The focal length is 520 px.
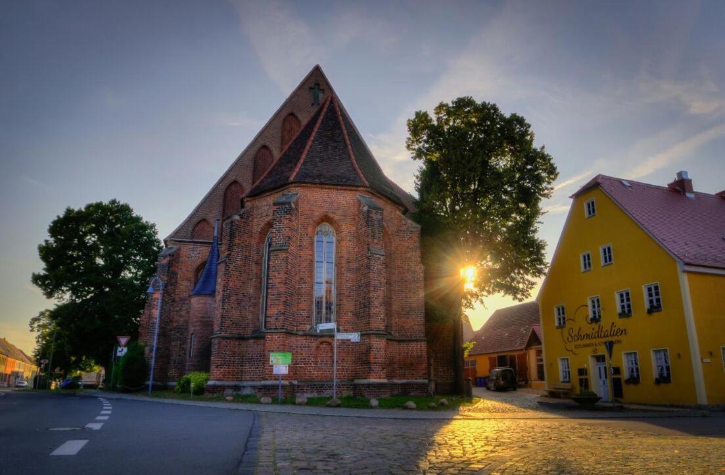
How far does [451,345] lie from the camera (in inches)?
977

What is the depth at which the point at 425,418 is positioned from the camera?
40.7 feet

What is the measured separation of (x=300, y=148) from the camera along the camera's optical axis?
2159 centimetres

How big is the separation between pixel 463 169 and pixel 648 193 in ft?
34.5

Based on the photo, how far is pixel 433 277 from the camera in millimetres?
23859

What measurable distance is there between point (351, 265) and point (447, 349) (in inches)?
319

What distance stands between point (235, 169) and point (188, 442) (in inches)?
882

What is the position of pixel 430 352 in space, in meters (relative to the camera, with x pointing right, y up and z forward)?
(3.17, -5.31, 24.30)

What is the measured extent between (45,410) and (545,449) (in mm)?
12621

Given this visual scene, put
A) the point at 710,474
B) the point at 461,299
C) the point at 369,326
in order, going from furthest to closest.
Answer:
the point at 461,299
the point at 369,326
the point at 710,474

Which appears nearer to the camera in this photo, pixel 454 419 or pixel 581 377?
pixel 454 419

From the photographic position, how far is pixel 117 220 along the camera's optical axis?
3675 cm

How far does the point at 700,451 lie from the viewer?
299 inches

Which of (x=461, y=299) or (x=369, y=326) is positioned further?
(x=461, y=299)

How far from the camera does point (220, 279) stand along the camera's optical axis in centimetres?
1962

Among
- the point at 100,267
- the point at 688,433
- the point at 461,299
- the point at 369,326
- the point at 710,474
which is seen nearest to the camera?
the point at 710,474

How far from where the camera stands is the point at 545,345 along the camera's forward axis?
28828 mm

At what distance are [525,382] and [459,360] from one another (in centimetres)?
1510

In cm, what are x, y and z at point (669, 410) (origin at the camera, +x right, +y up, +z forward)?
(1119, -629, 1912)

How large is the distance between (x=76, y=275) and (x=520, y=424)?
31.4 metres

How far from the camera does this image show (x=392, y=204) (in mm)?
21719

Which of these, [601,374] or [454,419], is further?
[601,374]

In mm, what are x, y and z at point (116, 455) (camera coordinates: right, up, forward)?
(-2854, -2529, 6090)
